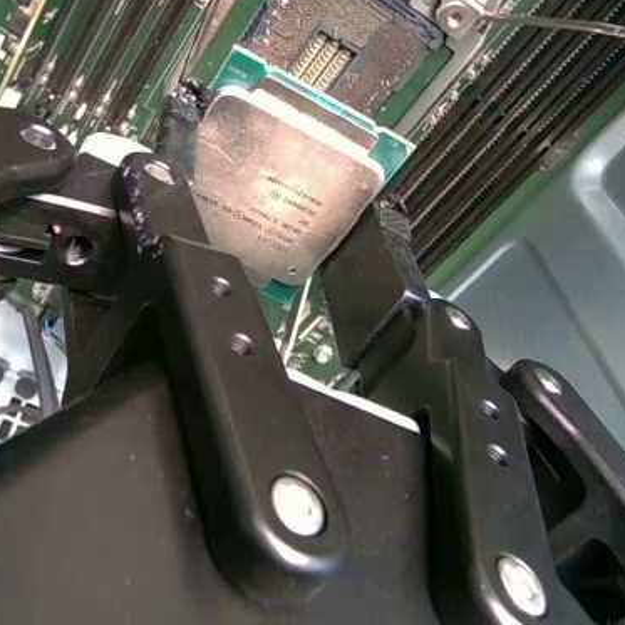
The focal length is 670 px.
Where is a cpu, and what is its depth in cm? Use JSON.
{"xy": [282, 193], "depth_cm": 13.9}
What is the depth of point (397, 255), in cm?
13.3
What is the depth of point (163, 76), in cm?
21.3
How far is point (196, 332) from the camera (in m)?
0.079
